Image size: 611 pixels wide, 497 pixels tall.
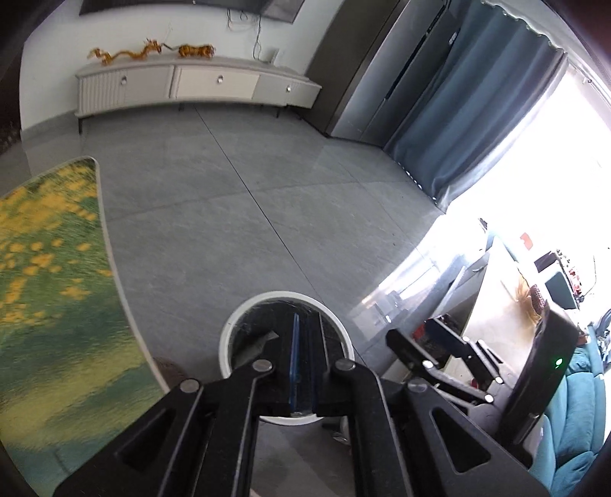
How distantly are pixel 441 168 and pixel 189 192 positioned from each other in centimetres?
207.9

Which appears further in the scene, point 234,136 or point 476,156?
point 476,156

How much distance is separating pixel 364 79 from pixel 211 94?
3.612ft

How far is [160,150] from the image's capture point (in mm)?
929

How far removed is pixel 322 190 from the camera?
1226 mm

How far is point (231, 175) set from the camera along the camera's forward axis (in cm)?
100.7

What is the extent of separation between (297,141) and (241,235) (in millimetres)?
1017

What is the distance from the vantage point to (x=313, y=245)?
942 millimetres

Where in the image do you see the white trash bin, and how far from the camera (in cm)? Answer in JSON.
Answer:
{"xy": [244, 321], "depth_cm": 40.4}

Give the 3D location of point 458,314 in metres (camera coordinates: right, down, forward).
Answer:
(0.556, 0.202, 0.685)

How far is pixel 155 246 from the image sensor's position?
0.65 m

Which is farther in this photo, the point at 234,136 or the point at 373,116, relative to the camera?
the point at 373,116

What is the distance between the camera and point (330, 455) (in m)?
0.48

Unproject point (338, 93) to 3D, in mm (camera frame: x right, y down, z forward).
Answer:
(285, -1290, 1504)

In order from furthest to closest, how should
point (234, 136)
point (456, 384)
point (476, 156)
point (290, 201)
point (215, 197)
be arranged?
point (476, 156) → point (234, 136) → point (290, 201) → point (215, 197) → point (456, 384)

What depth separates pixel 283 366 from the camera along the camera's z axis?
0.08 m

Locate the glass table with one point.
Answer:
(57,268)

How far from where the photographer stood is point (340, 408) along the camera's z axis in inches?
2.55

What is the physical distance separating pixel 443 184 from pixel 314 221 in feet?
5.31
